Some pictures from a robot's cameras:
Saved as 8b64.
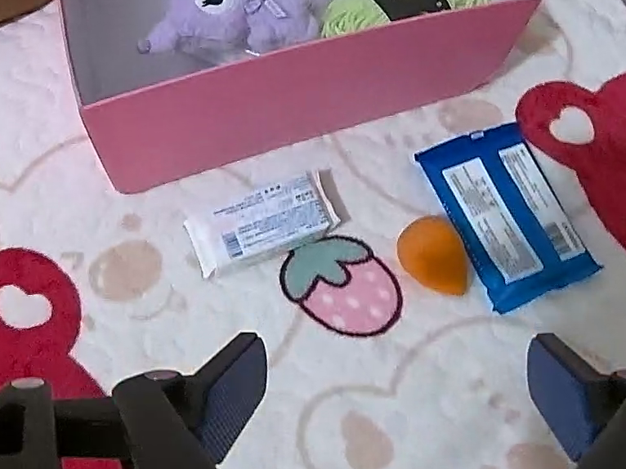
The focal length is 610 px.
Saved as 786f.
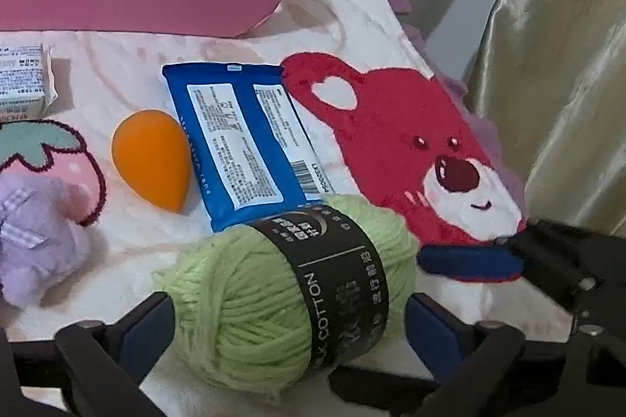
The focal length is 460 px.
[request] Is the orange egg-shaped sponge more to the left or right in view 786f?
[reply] left
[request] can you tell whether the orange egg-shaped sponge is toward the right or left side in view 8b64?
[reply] right
